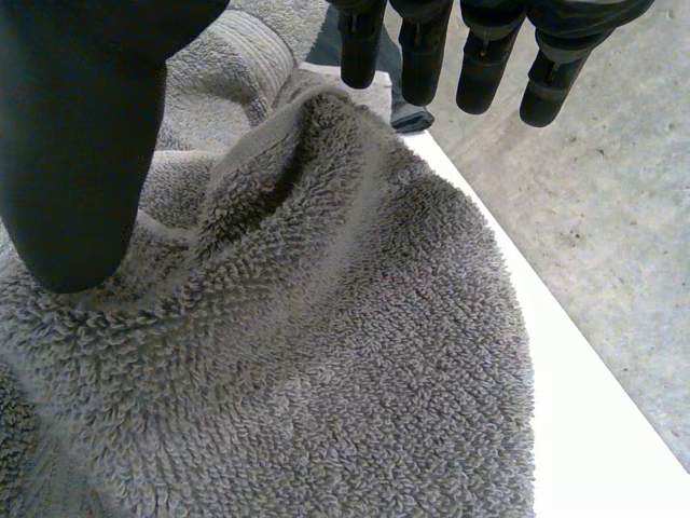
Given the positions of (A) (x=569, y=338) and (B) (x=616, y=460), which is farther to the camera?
(A) (x=569, y=338)

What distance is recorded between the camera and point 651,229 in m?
0.550

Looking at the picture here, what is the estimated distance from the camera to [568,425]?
0.378m

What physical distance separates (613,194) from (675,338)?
0.202 meters

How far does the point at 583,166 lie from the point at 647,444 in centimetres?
36.2

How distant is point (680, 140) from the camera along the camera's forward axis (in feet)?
1.722

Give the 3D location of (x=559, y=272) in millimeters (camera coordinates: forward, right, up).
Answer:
(619, 319, -25)

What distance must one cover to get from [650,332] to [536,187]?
0.248 meters

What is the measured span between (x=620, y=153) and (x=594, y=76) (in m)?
0.111

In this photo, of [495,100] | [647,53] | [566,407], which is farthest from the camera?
[495,100]

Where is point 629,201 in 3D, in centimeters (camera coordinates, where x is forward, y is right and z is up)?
(56.1, 38.4, 7.2)

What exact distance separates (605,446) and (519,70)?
0.506 meters

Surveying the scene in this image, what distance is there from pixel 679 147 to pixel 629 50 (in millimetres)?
141

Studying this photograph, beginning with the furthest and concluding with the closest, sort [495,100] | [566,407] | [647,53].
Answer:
[495,100]
[647,53]
[566,407]

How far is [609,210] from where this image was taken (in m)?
0.575

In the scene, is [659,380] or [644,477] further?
[659,380]

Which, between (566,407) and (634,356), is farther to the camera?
(634,356)

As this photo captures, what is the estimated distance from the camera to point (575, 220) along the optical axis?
0.601 meters

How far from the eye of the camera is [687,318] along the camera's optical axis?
1.765 feet

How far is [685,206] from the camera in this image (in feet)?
1.733

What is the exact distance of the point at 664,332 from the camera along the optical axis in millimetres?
554

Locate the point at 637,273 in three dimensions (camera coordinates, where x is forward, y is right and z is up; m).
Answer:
(0.564, 0.397, -0.024)

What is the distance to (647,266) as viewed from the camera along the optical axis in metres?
0.557
